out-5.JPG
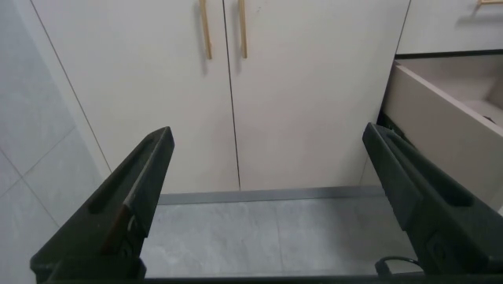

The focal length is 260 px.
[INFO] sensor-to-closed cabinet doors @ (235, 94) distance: 66.4 centimeters
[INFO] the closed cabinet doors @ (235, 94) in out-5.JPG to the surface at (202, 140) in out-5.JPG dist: 17.7 centimeters
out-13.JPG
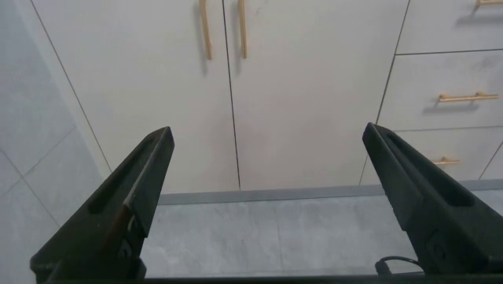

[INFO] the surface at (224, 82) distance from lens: 64.4 centimeters
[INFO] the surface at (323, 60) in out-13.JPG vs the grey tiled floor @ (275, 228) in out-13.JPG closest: the surface at (323, 60) in out-13.JPG
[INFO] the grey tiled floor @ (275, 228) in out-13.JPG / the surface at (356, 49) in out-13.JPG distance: 60.0 centimeters
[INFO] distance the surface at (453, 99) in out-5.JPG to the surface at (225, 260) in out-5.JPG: 71.3 centimeters
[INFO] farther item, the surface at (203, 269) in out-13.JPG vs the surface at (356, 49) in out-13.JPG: the surface at (203, 269) in out-13.JPG
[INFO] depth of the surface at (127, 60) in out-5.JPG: 60.5 centimeters
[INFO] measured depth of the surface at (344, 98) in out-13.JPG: 68.1 centimeters
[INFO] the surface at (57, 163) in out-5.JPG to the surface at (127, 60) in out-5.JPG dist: 31.7 centimeters
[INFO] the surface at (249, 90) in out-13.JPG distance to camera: 66.0 centimeters
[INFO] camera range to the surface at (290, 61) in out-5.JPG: 61.6 centimeters
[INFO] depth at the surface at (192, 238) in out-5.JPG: 85.4 centimeters
